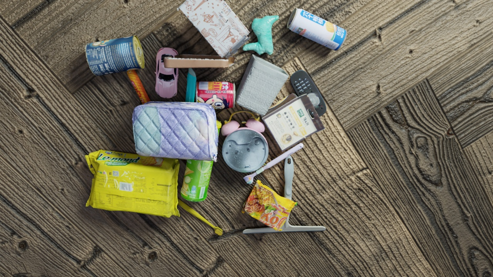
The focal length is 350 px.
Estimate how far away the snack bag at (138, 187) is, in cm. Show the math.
Edges: (85, 157), (179, 167)
True span ≈ 24.4 cm
Apparent span = √((179 - 85)² + (167 - 157)²) = 95 px
Depth = focal length × true span / apparent span = 350 × 24.4 / 95 = 89.9 cm
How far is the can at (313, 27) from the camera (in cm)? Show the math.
Edges: (289, 16), (343, 41)
True span ≈ 14.1 cm
Apparent span = √((343 - 289)² + (41 - 16)²) = 60 px
Depth = focal length × true span / apparent span = 350 × 14.1 / 60 = 82.2 cm
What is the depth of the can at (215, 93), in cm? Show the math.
Edges: (195, 95), (235, 95)
True span ≈ 9.6 cm
Apparent span = 235 - 195 = 40 px
Depth = focal length × true span / apparent span = 350 × 9.6 / 40 = 84.0 cm
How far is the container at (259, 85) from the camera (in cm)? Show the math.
Edges: (271, 63), (248, 109)
True span ≈ 12.5 cm
Apparent span = √((271 - 248)² + (109 - 63)²) = 51 px
Depth = focal length × true span / apparent span = 350 × 12.5 / 51 = 85.8 cm
